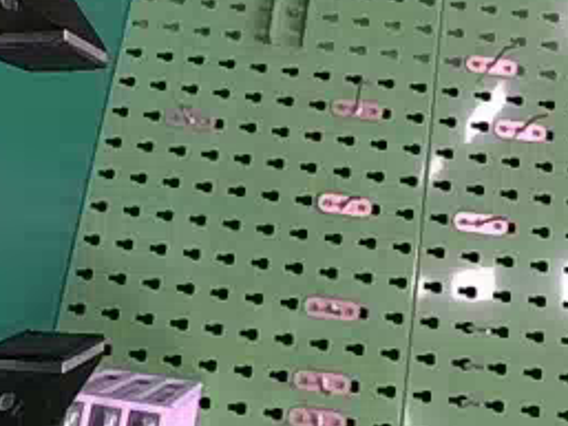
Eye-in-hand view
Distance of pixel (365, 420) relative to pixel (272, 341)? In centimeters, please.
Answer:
16.6 cm.
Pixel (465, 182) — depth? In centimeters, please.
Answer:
69.1 cm.
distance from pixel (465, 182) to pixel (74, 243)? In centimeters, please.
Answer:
58.3 cm.
